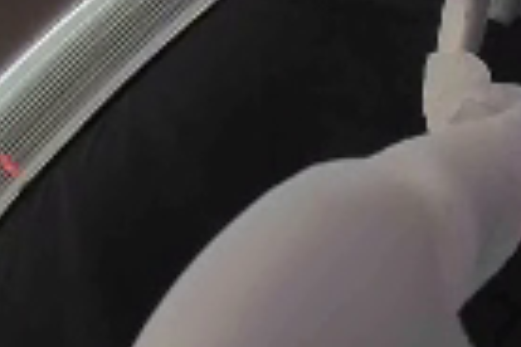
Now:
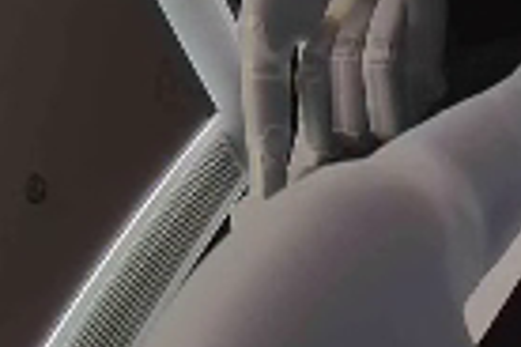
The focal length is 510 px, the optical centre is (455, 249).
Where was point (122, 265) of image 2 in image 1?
[87, 25]
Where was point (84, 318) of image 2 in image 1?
[37, 68]
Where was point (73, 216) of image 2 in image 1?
out of view
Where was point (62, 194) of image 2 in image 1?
out of view
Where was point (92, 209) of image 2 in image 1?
out of view
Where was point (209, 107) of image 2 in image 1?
out of view
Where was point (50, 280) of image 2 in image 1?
[10, 19]
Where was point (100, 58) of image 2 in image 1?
out of view
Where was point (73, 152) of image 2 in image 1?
out of view
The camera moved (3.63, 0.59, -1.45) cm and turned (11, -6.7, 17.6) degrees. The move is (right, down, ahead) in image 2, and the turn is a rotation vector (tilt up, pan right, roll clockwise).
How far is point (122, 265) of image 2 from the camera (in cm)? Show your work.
Match in image 1: (87, 25)
Lens distortion: too large to triangulate
Depth ~ 121.4 cm
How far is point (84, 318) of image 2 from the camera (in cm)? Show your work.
Match in image 1: (37, 68)
Lens distortion: too large to triangulate
Depth ~ 111.1 cm
